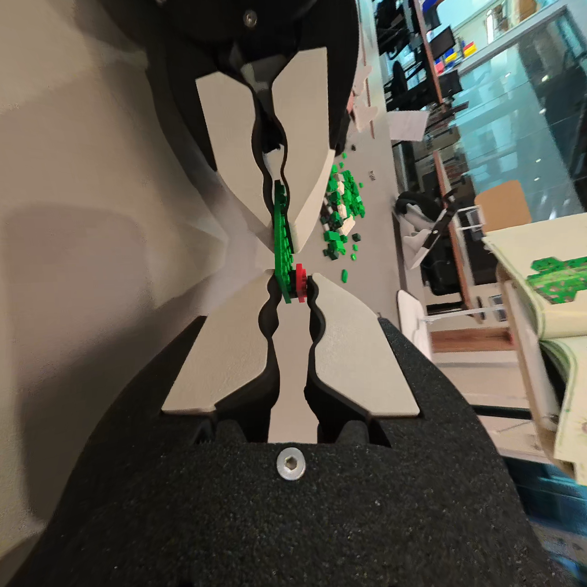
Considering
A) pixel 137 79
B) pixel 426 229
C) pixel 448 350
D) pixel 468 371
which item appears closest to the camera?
pixel 137 79

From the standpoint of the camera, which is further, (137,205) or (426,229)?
(426,229)

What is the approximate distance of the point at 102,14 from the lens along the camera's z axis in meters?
0.137

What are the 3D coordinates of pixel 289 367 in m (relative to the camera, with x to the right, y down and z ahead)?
(-0.004, 0.059, 0.199)

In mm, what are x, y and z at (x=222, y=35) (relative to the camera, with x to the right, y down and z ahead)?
(-31, -114, 108)

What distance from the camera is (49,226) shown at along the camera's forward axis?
10.4 cm

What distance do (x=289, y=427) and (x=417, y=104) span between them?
12.651 feet

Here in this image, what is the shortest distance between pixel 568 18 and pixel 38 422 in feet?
21.360

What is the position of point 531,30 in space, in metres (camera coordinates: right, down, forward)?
(3.627, -4.014, 3.753)

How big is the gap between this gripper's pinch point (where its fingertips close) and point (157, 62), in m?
0.166

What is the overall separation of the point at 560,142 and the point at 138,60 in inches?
199.43

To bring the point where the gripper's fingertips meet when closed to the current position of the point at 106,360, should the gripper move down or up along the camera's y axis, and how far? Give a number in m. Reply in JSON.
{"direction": "down", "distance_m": 0.040}

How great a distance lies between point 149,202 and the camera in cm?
13.8

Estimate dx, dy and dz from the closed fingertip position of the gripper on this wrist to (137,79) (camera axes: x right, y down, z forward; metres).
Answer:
(-0.093, -0.117, 0.003)

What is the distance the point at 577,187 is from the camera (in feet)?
9.853

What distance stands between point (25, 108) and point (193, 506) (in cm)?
16.4

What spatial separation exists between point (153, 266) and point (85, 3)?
0.145 metres

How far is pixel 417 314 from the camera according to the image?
1.687 ft

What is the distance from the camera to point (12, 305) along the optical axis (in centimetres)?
9.2

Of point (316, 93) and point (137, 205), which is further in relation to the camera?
point (137, 205)

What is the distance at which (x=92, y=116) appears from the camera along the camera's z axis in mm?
124

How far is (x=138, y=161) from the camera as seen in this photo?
13.8 centimetres

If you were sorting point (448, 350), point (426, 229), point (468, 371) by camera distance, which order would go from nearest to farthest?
point (426, 229), point (448, 350), point (468, 371)

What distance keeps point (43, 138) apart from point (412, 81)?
4.733 meters

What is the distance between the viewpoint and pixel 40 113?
109mm

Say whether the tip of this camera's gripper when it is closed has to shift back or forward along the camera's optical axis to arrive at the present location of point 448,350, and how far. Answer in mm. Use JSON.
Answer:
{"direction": "forward", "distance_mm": 2095}

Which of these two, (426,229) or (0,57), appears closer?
(0,57)
